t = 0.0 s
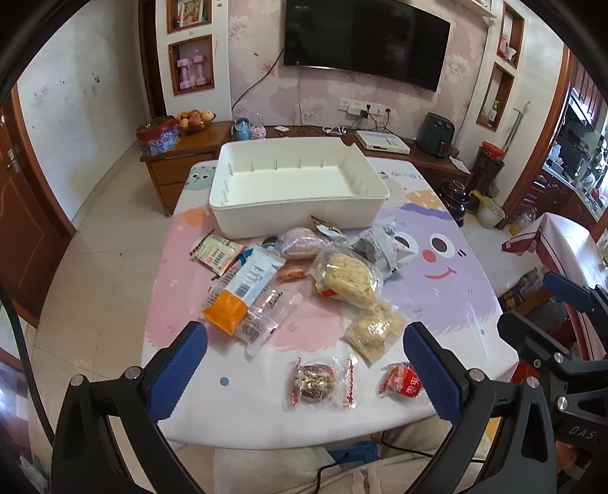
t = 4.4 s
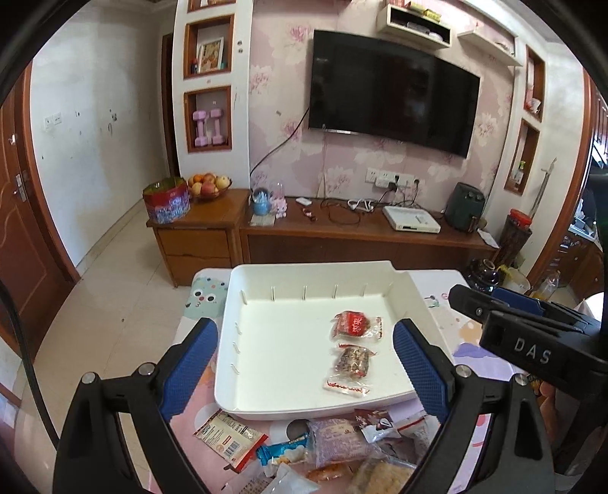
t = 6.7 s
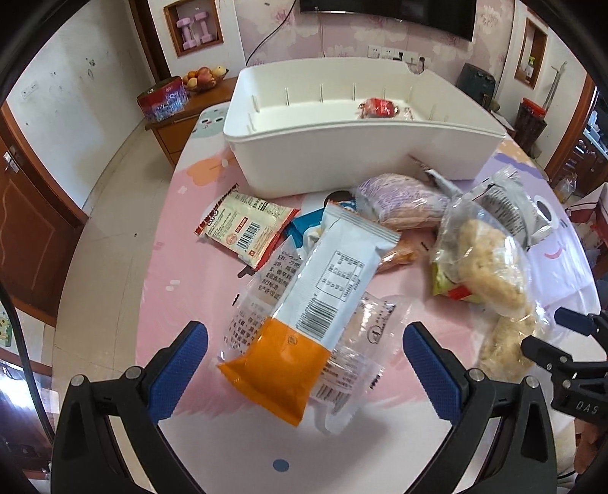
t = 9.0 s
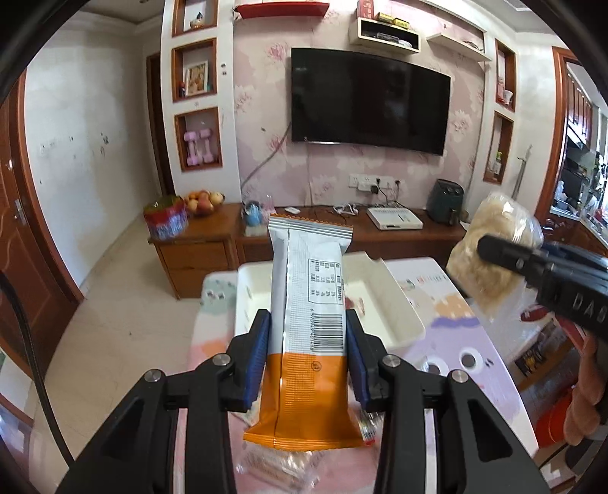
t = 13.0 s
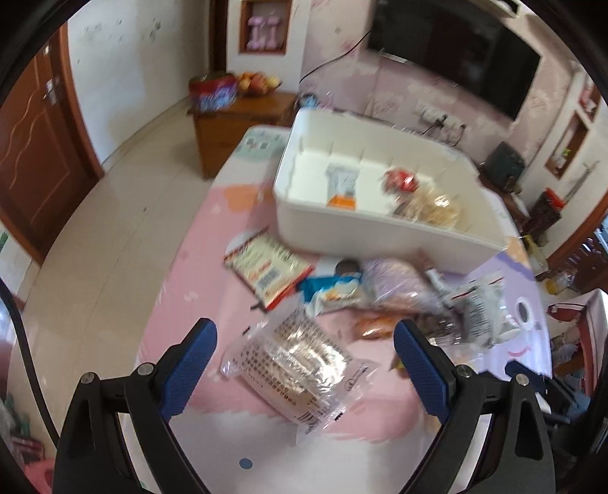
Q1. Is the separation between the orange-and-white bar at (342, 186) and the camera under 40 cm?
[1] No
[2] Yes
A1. 2

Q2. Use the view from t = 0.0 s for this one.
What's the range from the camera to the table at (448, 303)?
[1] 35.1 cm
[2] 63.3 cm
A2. 1

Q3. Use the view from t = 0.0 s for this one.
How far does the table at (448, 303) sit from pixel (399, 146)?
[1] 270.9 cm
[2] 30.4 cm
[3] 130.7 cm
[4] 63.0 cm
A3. 3

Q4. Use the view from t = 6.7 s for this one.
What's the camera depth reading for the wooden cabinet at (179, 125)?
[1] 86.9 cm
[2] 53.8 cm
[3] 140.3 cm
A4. 1

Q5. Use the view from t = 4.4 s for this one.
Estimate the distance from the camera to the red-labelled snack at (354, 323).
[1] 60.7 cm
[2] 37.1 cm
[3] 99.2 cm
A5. 2

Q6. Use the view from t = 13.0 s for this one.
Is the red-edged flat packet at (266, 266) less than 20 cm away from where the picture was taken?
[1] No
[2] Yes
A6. 1

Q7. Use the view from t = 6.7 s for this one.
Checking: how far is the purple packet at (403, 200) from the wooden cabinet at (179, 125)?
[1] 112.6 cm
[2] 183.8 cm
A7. 1

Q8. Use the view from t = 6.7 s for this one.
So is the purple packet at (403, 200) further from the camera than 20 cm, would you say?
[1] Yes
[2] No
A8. 2

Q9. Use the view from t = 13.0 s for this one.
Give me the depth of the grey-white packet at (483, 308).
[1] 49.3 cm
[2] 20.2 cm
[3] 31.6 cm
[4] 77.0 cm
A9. 2

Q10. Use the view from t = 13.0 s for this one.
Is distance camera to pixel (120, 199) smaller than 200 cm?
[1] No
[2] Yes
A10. 2

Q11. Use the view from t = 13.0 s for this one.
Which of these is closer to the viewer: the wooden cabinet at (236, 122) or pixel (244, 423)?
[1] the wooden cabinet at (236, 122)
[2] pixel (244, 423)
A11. 2

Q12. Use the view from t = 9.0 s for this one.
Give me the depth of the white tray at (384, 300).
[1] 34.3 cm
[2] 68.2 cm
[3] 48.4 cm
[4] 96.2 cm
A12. 3

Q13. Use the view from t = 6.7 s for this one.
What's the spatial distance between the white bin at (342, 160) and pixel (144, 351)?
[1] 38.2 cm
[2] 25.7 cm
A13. 2

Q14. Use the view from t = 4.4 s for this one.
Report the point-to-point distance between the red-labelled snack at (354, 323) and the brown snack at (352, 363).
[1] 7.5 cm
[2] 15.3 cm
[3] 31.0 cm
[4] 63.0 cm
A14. 1

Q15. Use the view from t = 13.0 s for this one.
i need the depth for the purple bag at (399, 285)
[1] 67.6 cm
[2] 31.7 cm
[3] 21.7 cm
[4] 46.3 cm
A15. 3

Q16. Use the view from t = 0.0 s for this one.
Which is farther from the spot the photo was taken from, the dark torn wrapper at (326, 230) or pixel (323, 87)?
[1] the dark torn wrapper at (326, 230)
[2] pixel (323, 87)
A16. 2

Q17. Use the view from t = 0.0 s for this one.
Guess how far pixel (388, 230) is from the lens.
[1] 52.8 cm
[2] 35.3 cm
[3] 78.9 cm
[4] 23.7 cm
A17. 2

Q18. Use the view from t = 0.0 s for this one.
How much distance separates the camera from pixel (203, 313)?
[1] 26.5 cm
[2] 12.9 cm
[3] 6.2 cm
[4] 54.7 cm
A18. 1

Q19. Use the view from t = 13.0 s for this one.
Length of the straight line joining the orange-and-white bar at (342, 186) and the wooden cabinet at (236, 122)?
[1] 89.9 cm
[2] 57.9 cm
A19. 1

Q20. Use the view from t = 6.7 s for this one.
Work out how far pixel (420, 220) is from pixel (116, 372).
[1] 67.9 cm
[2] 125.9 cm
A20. 2

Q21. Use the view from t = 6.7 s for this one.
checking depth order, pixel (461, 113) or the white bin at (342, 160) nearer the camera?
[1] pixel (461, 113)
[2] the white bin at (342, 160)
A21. 2

